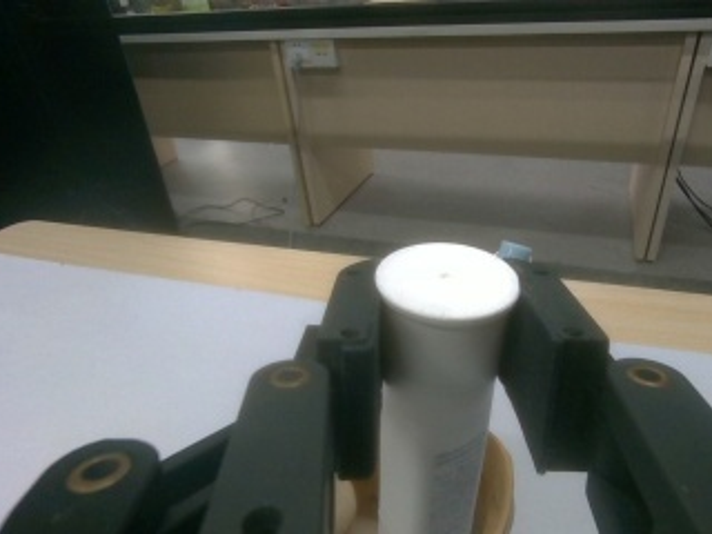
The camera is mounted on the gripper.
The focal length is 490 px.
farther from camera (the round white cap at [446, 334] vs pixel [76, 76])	Pixel [76, 76]
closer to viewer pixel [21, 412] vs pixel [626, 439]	Pixel [626, 439]
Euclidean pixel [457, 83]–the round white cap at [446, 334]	143.8 cm
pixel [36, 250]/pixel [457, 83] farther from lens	Pixel [457, 83]
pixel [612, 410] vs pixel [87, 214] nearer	Pixel [612, 410]
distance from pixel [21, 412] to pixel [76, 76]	114.1 cm
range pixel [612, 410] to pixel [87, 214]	143.4 cm
